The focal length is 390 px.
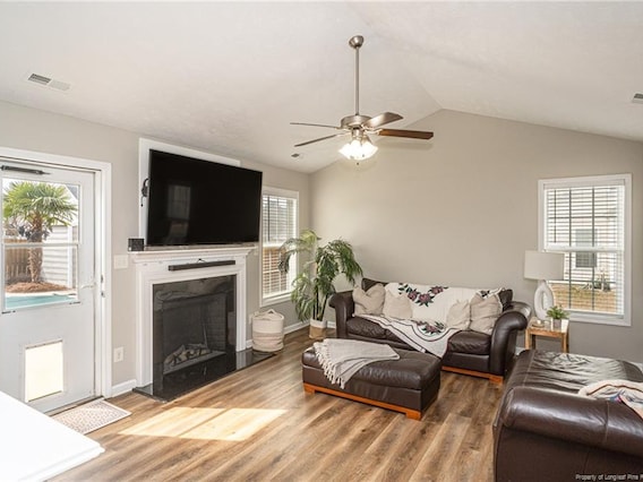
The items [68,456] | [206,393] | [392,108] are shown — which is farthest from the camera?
[392,108]

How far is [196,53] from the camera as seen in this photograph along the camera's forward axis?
289 centimetres

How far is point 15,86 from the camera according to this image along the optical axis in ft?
9.33

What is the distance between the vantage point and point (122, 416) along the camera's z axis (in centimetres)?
328

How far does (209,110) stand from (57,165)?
136 centimetres

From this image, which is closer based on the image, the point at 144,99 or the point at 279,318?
the point at 144,99

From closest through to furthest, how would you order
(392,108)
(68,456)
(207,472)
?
(68,456), (207,472), (392,108)

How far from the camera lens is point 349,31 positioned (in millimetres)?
3053

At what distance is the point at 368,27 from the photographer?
3069 millimetres

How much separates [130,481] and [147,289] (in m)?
1.91

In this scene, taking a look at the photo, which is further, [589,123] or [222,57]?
[589,123]

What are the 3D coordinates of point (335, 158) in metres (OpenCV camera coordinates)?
(0.22, -1.25, 5.99)

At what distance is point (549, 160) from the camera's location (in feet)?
15.0

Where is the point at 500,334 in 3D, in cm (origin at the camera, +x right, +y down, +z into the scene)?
(182, 95, 394)

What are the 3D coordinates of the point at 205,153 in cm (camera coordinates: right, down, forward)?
(-133, -101, 460)

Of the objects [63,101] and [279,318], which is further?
[279,318]

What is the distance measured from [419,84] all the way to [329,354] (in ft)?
9.74

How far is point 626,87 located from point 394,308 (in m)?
3.22

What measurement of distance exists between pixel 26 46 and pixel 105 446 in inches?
106

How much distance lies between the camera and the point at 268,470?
2.52 m

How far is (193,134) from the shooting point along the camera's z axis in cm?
417

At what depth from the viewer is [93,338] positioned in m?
3.65

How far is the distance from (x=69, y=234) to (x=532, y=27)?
12.4 ft
